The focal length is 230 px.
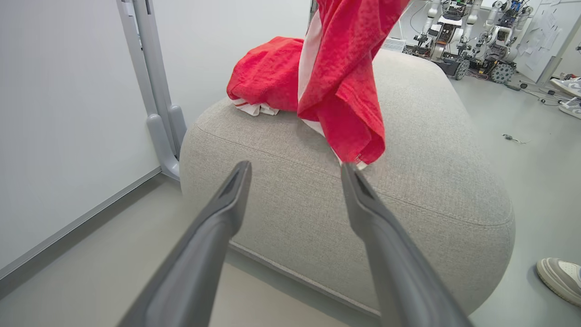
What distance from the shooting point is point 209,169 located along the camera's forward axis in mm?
355

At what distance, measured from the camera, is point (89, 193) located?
1.585 feet

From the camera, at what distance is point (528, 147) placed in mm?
1223

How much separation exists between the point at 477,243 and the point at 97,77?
2.198 ft

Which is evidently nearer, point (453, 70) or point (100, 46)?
point (100, 46)

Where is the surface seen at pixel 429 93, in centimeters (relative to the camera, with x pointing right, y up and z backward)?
(31.3, 15.8, -51.5)

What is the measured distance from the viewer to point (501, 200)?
281 mm

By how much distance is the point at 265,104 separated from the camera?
378 mm

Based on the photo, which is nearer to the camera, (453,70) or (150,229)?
(150,229)

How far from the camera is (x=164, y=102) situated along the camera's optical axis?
1.845ft

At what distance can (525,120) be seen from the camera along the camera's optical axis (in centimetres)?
160.7

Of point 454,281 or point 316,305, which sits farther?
point 316,305

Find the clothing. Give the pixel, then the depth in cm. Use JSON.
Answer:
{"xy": [267, 72], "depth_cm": 35.2}

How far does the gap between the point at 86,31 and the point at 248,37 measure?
462 mm

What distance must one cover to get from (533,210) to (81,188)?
53.61 inches

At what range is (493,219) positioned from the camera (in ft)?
0.87

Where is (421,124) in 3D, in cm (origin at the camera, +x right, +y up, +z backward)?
(22.5, 6.6, -39.0)

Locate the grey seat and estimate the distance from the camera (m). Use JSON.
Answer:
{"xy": [409, 183], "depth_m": 0.297}

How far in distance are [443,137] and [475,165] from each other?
0.07 metres
